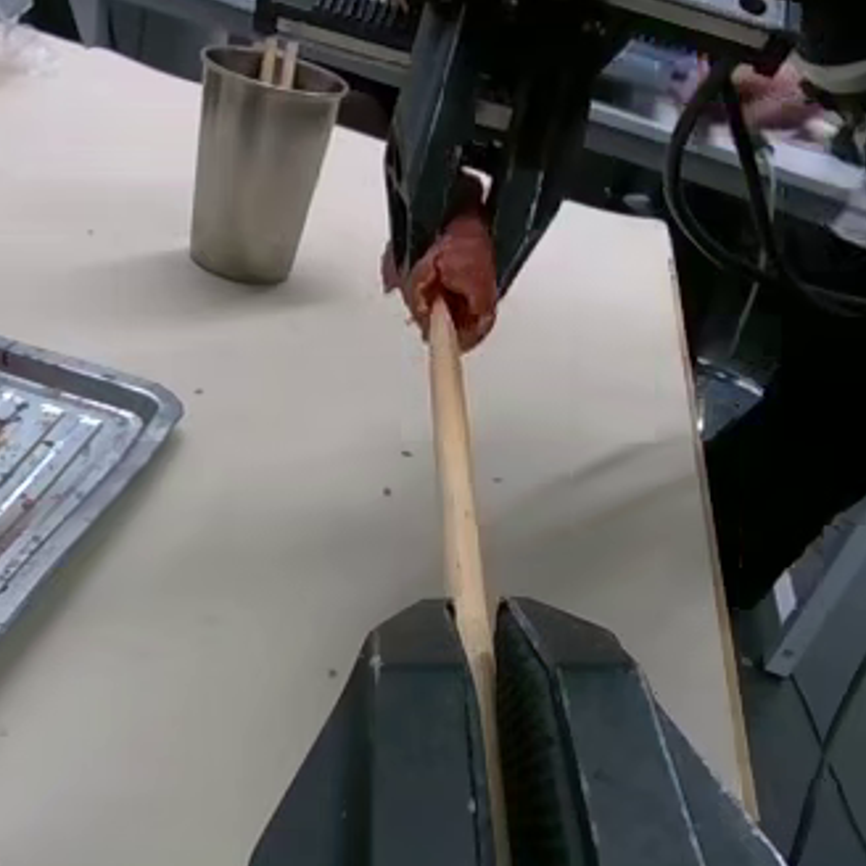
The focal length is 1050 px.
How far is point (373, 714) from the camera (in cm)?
7.3
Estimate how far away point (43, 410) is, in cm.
32.7
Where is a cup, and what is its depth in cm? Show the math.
Location: (262, 165)
Edges: (198, 142), (319, 180)
Size in the image = sqrt((319 - 198)^2 + (180 - 142)^2) = 127 px
True size: about 5.3 cm
Distance from the camera = focal length * true size / size in the image = 1050 * 5.3 / 127 = 43.8 cm
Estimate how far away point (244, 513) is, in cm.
31.4
